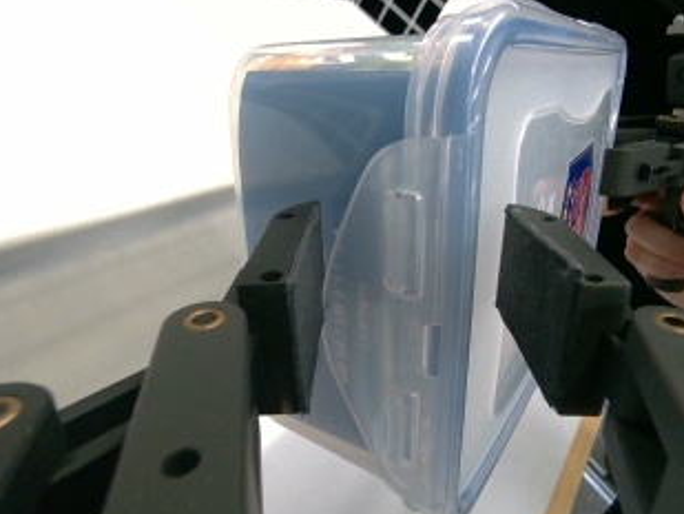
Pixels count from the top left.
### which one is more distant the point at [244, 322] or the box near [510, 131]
the box near [510, 131]

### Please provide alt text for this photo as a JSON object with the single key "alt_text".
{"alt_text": "A translucent plastic container with a clip-on lid, seen between the dark jaws of a gripper above a white surface."}

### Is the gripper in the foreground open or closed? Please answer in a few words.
The gripper is open.

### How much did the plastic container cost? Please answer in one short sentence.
The price of the container cannot be determined from the photo.

